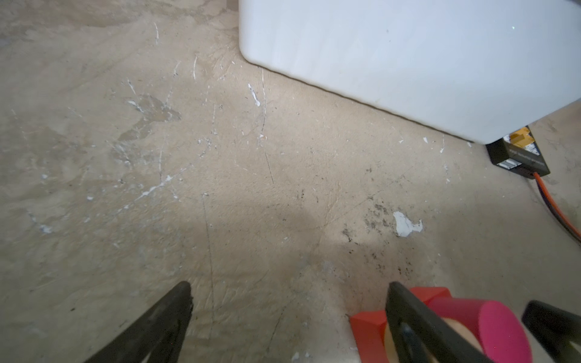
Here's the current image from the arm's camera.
Input: What is the distance between the camera and the surface at (x=465, y=81), in m? Use a full sentence.
Output: The surface at (x=465, y=81) appears at a camera distance of 0.180 m.
Input: By how much does the camera's distance to the surface at (x=84, y=28) exceed its distance to the surface at (x=481, y=24), in m? Use a full sentence.
Output: Measured from the camera, the surface at (x=84, y=28) sits behind the surface at (x=481, y=24) by 0.027 m.
Input: How do the surface at (x=203, y=252) and the surface at (x=260, y=195) compare, which is closer to the camera? Use a full sentence.
Output: Looking at the surface at (x=203, y=252) and the surface at (x=260, y=195), the camera sits closer to the surface at (x=203, y=252).
Input: How far is the surface at (x=167, y=109) from me, looking through this camera, in m? Use a full sentence.
Output: The image puts the surface at (x=167, y=109) at a depth of 0.161 m.
Input: Say the depth of the surface at (x=220, y=62). In m, please. Use a full sentence.
Output: The camera depth at the surface at (x=220, y=62) is 0.196 m.
